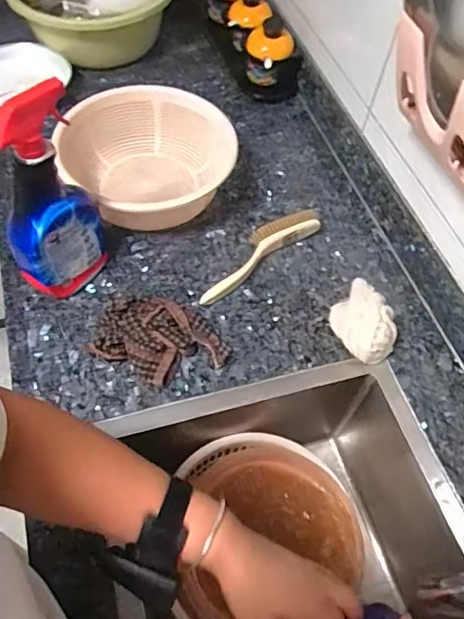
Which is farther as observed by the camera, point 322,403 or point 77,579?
point 322,403

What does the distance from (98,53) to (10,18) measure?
0.279 meters

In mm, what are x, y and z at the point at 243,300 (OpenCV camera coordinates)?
(16, -12, 742)

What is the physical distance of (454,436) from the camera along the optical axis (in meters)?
0.648

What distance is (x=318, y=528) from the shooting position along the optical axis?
0.683 meters

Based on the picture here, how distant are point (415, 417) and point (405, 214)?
1.044 feet

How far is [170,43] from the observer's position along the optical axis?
4.023 ft

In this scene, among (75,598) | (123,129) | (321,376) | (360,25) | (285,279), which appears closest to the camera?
(75,598)

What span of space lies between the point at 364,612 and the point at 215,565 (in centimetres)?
15.1

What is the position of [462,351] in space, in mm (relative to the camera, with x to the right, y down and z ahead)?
(317, 59, 699)

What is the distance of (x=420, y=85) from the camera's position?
1.908ft

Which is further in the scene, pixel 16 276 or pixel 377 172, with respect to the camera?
pixel 377 172

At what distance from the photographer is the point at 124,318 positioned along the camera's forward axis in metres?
0.692

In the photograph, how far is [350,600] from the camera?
1.401ft

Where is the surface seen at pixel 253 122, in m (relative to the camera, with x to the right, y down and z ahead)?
(0.041, -0.357, 0.988)

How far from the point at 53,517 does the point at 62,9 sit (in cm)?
90.8

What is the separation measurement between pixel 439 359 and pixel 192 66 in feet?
2.648

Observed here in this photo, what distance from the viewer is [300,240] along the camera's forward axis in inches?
31.84

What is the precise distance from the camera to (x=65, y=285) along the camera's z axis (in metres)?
0.715

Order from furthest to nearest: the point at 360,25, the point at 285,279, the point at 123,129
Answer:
the point at 360,25 → the point at 123,129 → the point at 285,279

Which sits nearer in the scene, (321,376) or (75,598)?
(75,598)

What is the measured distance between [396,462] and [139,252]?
0.574 metres

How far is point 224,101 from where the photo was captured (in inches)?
40.00
